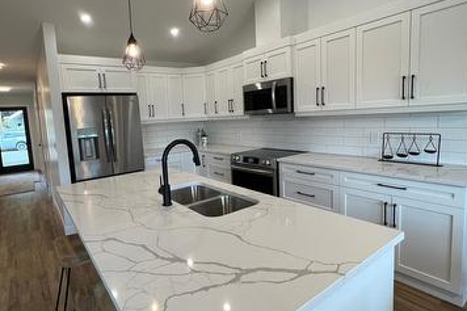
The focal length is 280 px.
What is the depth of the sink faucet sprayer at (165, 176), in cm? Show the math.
Edges: (193, 143), (158, 191)
True span ≈ 34.7 cm
Span in the image = √((193 − 158)² + (191 − 143)²) = 59 px
Depth = focal length × true span / span in the image = 280 × 34.7 / 59 = 164.7 cm
